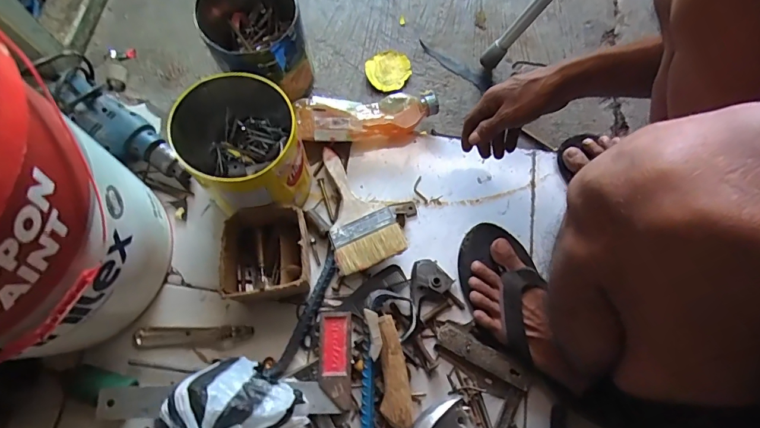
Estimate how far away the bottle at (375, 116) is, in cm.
65.1
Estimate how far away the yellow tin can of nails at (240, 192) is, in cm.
56.9
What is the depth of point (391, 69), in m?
0.719
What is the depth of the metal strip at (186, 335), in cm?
56.1
